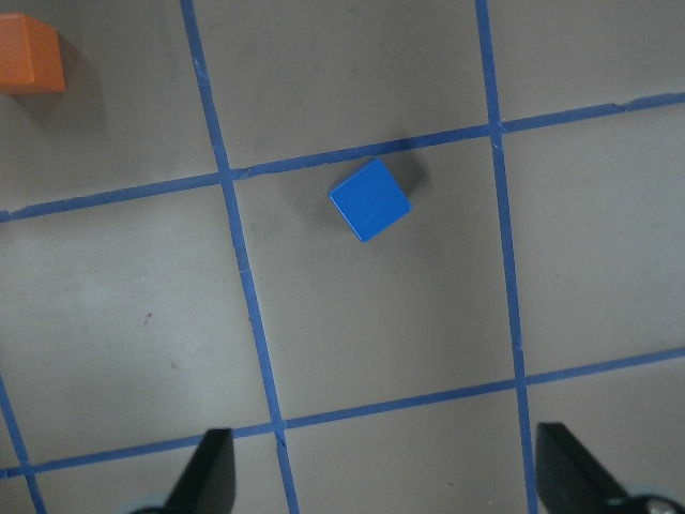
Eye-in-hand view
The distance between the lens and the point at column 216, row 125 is forty-two centimetres.
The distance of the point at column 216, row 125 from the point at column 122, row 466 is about thirty-four centimetres.
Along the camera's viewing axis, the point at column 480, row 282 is forty-six centimetres out.
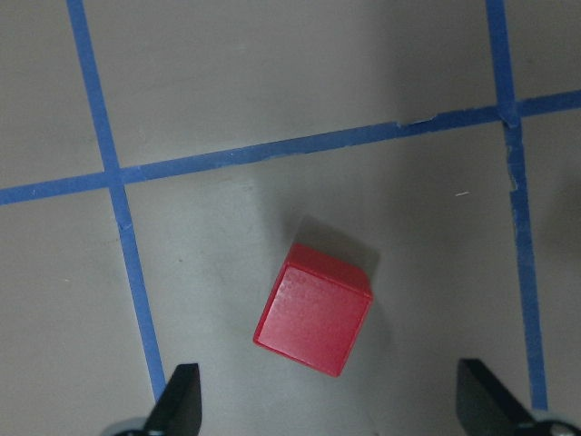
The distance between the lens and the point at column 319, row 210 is twenty-five centimetres.
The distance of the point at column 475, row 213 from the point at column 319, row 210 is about nine centimetres.
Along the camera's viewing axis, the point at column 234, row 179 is twenty-six centimetres out.
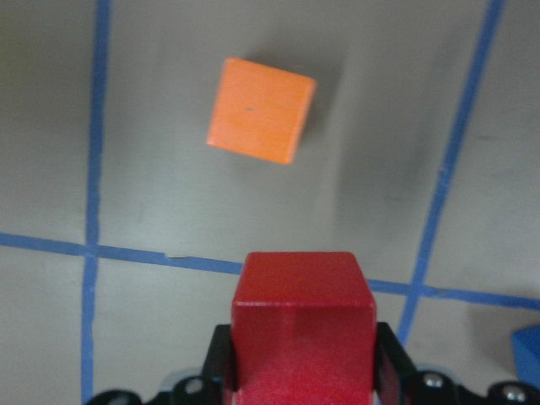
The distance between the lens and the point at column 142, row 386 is thirty-two centimetres.
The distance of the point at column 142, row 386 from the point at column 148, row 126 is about twenty-one centimetres.
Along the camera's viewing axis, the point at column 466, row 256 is twenty-nine centimetres out.
